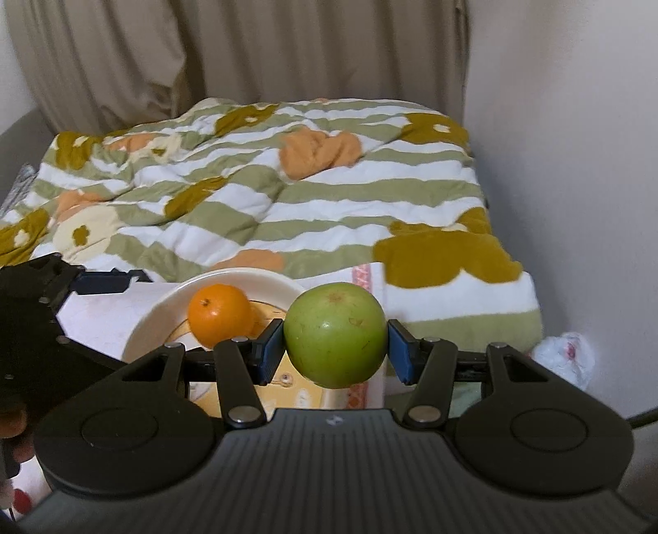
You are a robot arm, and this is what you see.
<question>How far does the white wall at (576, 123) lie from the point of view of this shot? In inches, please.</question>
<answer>16.5 in</answer>
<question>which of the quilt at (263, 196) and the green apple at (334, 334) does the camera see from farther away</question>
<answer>The quilt</answer>
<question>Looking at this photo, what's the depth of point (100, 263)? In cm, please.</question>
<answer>60.2 cm</answer>
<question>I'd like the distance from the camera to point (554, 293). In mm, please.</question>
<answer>565 mm</answer>
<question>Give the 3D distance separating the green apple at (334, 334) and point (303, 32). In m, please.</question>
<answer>1.243 m</answer>
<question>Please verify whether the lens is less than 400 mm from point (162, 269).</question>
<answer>No</answer>
